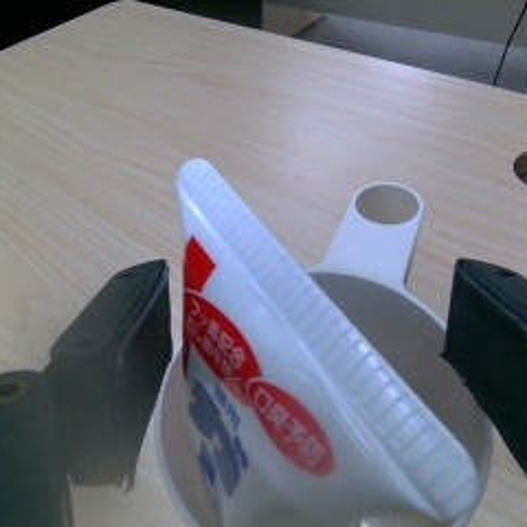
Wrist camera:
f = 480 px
[request] How about the handle at pixel 369,253, does it exceed 1cm across? Return a boolean.
[reply] True
